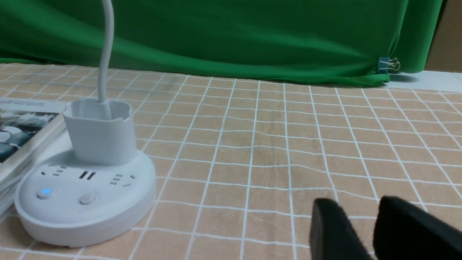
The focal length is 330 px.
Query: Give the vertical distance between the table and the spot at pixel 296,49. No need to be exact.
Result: 0.06 metres.
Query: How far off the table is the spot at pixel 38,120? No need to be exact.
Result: 0.03 metres.
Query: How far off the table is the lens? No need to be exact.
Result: 0.26 metres.
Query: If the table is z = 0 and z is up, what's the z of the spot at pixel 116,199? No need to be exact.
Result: 0.03 metres.
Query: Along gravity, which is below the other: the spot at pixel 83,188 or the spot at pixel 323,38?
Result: The spot at pixel 83,188.
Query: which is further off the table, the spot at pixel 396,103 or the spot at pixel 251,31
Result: The spot at pixel 251,31.
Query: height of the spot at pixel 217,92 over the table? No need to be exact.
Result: 0.00 metres.
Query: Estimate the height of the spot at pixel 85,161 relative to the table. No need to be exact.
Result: 0.03 metres.
